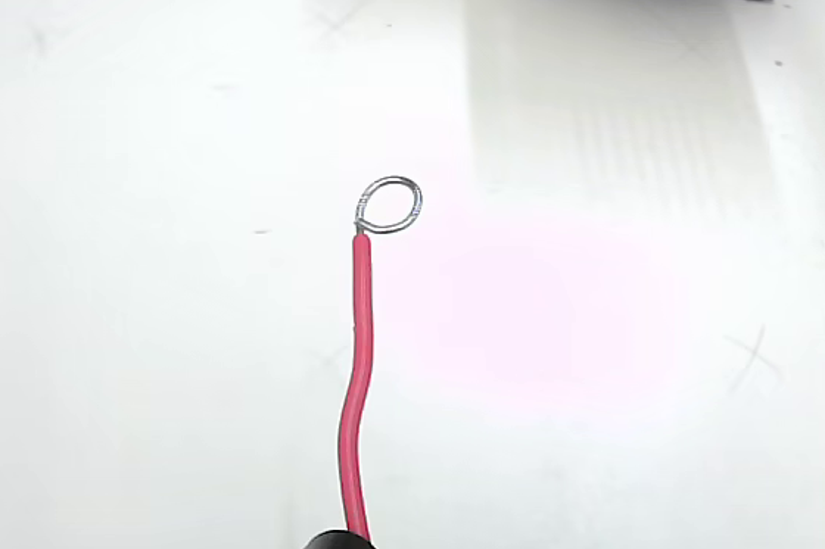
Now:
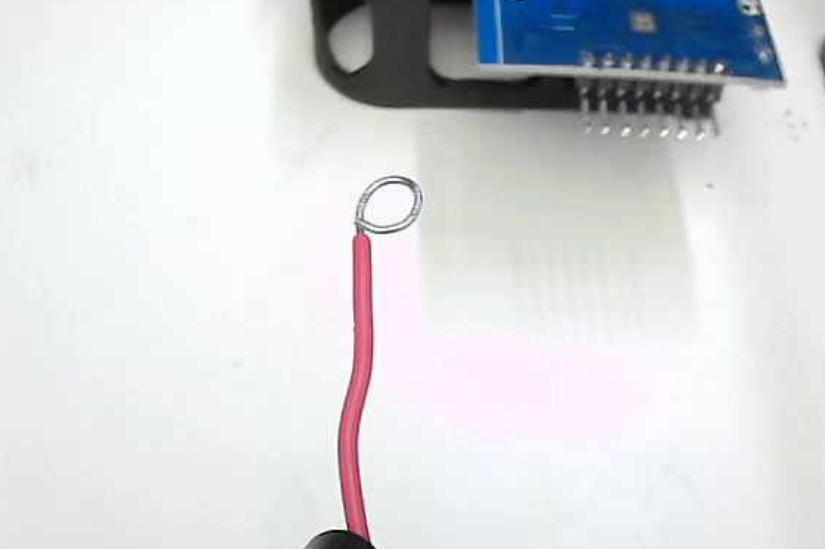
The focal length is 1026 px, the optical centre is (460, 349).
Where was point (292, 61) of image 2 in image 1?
out of view
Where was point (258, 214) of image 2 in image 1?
[288, 80]
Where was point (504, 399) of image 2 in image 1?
[569, 276]
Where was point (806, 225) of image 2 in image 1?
out of view
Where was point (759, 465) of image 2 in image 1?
out of view
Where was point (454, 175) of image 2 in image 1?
[505, 42]
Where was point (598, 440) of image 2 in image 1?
[675, 323]
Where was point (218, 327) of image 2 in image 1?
[243, 199]
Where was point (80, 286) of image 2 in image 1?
[87, 160]
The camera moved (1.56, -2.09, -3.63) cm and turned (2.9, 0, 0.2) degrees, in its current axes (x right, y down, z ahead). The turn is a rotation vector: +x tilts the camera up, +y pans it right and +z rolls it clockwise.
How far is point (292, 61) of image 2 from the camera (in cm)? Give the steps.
In image 1: out of view, so can't triangulate
Depth by eye ≈ 37.5 cm
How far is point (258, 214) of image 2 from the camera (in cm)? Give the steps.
In image 1: (288, 80)
Lens distortion: too large to triangulate
Depth by eye ≈ 33.9 cm
